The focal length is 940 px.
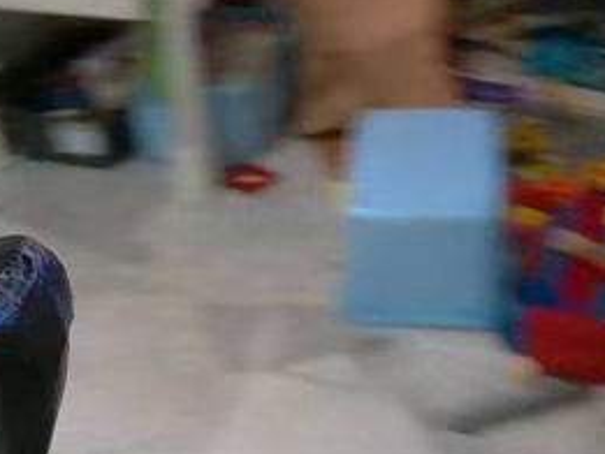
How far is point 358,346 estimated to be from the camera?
1.222 meters

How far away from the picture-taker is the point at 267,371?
3.906ft

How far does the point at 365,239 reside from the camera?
119.1 cm

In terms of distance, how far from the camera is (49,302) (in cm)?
9.0

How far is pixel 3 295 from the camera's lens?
0.082 m
